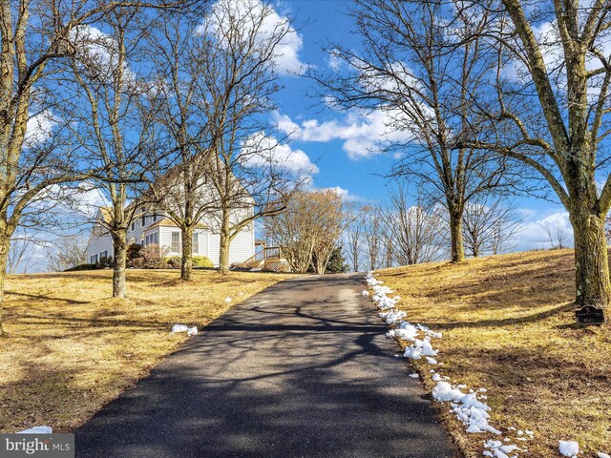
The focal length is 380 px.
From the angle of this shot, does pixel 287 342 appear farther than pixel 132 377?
Yes

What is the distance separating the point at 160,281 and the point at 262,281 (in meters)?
4.31

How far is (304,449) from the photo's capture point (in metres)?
3.57

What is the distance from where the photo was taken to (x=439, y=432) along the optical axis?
149 inches

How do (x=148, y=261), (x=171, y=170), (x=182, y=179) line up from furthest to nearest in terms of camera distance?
(x=148, y=261) > (x=182, y=179) > (x=171, y=170)

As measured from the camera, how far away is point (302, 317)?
891 centimetres

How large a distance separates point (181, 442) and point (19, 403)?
2.64 metres

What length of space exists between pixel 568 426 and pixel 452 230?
12.8 m

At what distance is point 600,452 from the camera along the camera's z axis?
3.37 meters

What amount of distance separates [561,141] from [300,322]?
636 cm

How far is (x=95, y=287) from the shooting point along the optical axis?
14406 millimetres

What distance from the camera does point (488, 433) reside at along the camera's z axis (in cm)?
372

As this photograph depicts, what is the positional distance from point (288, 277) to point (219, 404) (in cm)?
1400

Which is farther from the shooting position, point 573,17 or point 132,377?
point 573,17

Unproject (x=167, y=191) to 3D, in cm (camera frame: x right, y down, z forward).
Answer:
(-380, -104, 1045)

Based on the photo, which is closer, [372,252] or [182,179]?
[182,179]

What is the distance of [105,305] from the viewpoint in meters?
11.0

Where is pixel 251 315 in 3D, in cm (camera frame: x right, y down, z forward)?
(-133, 213, 934)

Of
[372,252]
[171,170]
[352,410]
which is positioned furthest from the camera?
[372,252]

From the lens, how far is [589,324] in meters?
6.46

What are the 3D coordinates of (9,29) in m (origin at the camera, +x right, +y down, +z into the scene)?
(-6.16, -4.16, 7.88)

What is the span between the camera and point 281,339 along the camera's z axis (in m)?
7.26

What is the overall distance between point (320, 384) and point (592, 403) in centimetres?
316
